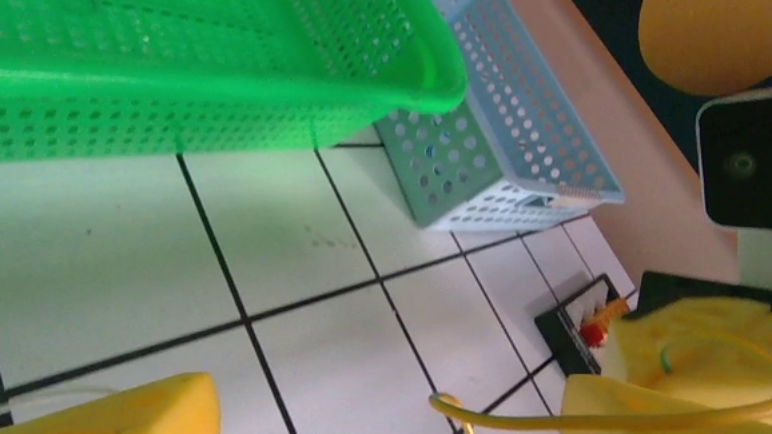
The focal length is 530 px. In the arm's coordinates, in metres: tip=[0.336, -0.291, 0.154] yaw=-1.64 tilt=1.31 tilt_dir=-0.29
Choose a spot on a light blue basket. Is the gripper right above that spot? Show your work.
Light blue basket: pixel (473, 159)
Where the gripper would land: below the image
Gap right in the image ≈ 0.130 m
Gap up in the image ≈ 0.222 m
Image right, in the arm's axes = (cos(yaw), sin(yaw)) = (cos(-1.64), sin(-1.64)) = (-0.069, -0.998)
Image up, in the arm's axes = (-sin(yaw), cos(yaw)) = (0.998, -0.069)
Move = gap right × image right + gap up × image up = 0.130 × (-0.069, -0.998) + 0.222 × (0.998, -0.069) = (0.213, -0.145) m
Goal = tip + move = (0.336, -0.291) + (0.213, -0.145) = (0.549, -0.436) m
Distance to move = √(0.213² + (-0.145)²) = 0.258 m
Lined up (within 0.02 m)? 0.258 ≥ 0.02, so no
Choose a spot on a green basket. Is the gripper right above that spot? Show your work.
Green basket: pixel (138, 19)
Where the gripper would land: below the image
Gap right in the image ≈ -0.077 m
Gap up in the image ≈ 0.246 m
Image right, in the arm's axes = (cos(yaw), sin(yaw)) = (cos(-1.64), sin(-1.64)) = (-0.069, -0.998)
Image up, in the arm's axes = (-sin(yaw), cos(yaw)) = (0.998, -0.069)
Move = gap right × image right + gap up × image up = -0.077 × (-0.069, -0.998) + 0.246 × (0.998, -0.069) = (0.251, 0.060) m
Goal = tip + move = (0.336, -0.291) + (0.251, 0.060) = (0.587, -0.231) m
Distance to move = √(0.251² + 0.060²) = 0.258 m
Lined up (within 0.02 m)? 0.258 ≥ 0.02, so no
